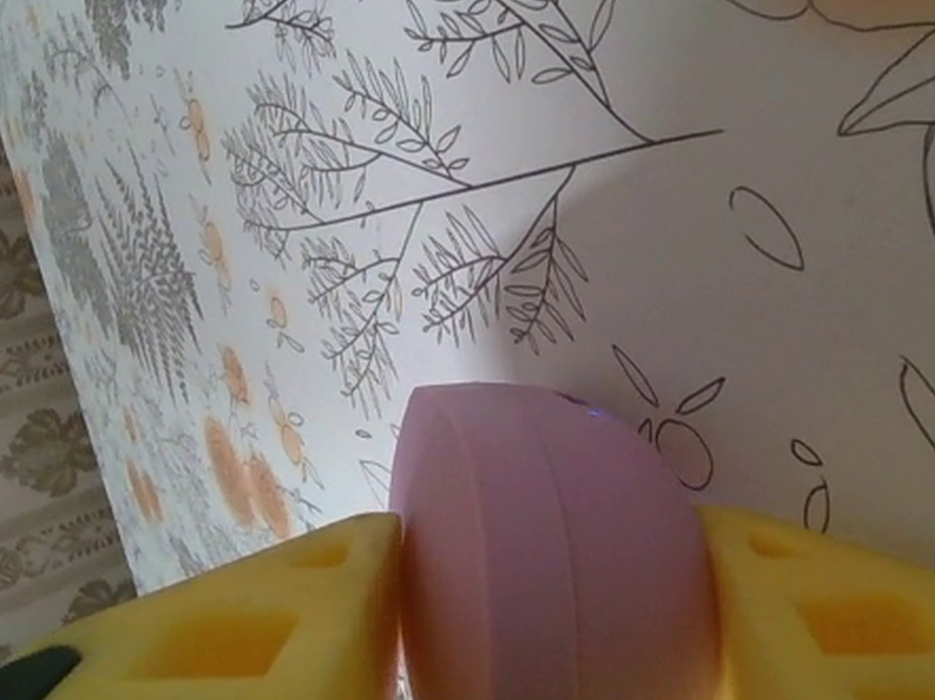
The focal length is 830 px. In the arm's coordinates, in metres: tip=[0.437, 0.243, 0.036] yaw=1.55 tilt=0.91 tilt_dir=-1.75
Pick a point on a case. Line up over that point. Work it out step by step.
Case: pixel (553, 555)
Where the gripper would land: (547, 548)
Offset right in the image ≈ 0.012 m
Offset up in the image ≈ 0.011 m
Image right, in the arm's axes = (cos(yaw), sin(yaw)) = (cos(1.55), sin(1.55)) = (0.021, 1.000)
Image up, in the arm's axes = (-sin(yaw), cos(yaw)) = (-1.000, 0.021)
Move = offset right × image right + offset up × image up = 0.012 × (0.021, 1.000) + 0.011 × (-1.000, 0.021) = (-0.011, 0.012) m
Target = tip + move = (0.437, 0.243) + (-0.011, 0.012) = (0.426, 0.255) m
Length of the move = √((-0.011)² + 0.012²) = 0.016 m
Lined up already (within 0.02 m)? 0.016 < 0.02, so yes
